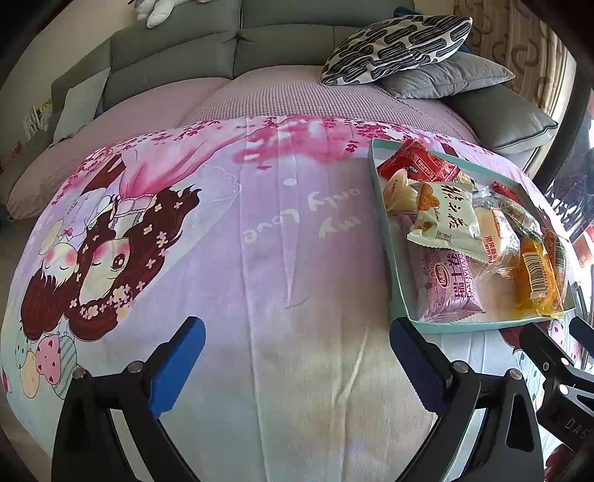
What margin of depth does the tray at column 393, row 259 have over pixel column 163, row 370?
9.2 centimetres

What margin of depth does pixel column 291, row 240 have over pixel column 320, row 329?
4.2 centimetres

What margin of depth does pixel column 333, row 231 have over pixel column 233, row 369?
6.4 centimetres

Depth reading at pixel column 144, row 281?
17.7 centimetres

